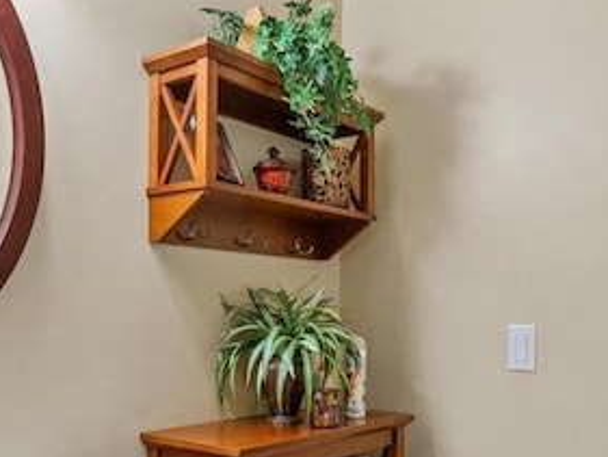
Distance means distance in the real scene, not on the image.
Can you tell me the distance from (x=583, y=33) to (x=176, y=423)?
1397 millimetres

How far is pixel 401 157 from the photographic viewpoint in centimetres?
213

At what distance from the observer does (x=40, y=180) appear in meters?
1.44

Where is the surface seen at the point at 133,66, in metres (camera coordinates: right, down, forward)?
(-0.39, -0.36, 1.67)

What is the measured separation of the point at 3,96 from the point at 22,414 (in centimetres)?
62

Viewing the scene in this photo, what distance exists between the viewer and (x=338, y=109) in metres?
1.80

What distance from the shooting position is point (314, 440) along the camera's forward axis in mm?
1590

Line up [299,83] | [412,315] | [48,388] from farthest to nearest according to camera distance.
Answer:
1. [412,315]
2. [299,83]
3. [48,388]

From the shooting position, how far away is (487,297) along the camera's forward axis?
191 centimetres

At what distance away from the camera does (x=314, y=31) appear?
1.72m

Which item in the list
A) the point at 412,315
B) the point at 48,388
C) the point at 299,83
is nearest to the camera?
the point at 48,388

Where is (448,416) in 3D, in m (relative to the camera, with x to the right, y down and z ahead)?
(0.41, 0.54, 1.94)

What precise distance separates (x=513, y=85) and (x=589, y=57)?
0.64 feet

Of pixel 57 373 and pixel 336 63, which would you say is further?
pixel 336 63

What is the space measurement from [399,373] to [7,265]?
116cm

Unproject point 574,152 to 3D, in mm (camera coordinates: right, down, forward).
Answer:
(681, -182, 1817)

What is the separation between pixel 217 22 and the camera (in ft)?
6.12

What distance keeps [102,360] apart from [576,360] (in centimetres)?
115

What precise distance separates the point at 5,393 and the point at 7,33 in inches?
27.2

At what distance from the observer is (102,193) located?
157cm

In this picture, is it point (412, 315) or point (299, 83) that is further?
point (412, 315)

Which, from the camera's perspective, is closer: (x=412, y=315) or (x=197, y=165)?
(x=197, y=165)

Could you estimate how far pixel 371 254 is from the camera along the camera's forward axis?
217 centimetres
